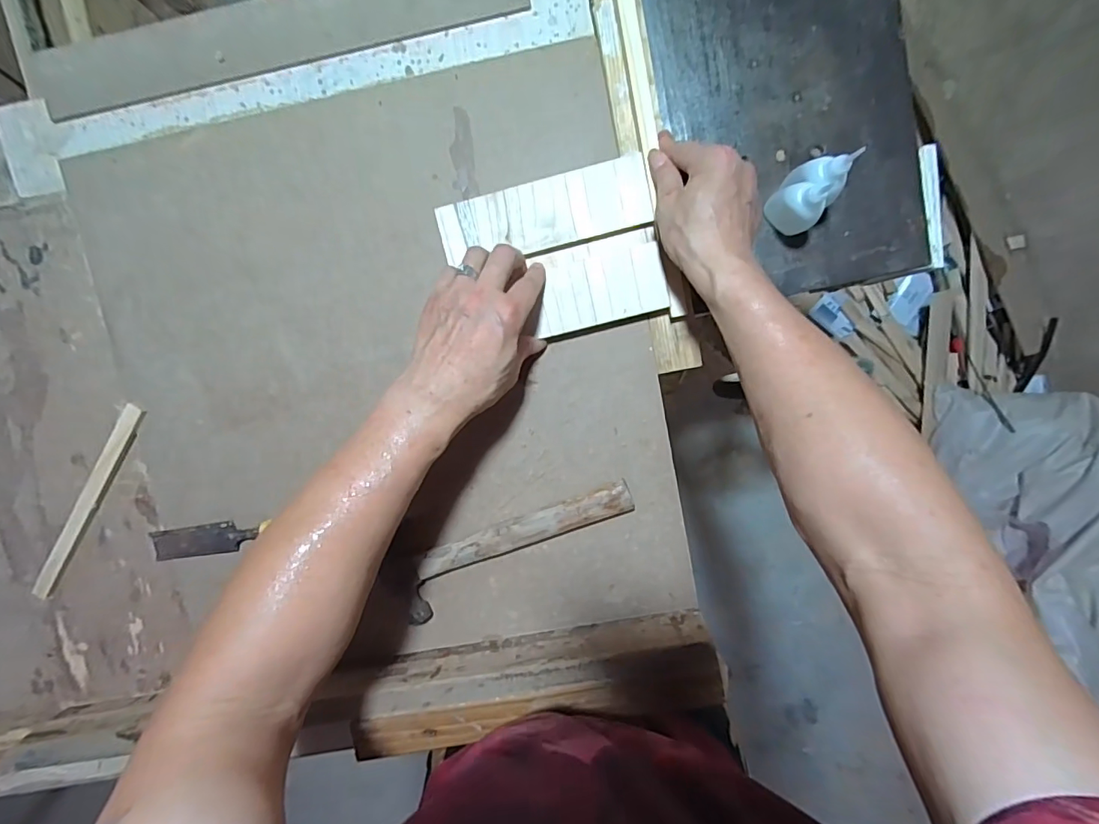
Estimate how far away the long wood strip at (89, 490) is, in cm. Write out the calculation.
Edges: (138, 406), (39, 598)
Physical size ~ 22.5 cm
Size in pixels = sqrt((138 - 39)**2 + (598 - 406)**2) = 216 px
Focal length ~ 480 px
Distance = focal length * physical size / size in pixels = 480 * 22.5 / 216 = 50.0 cm
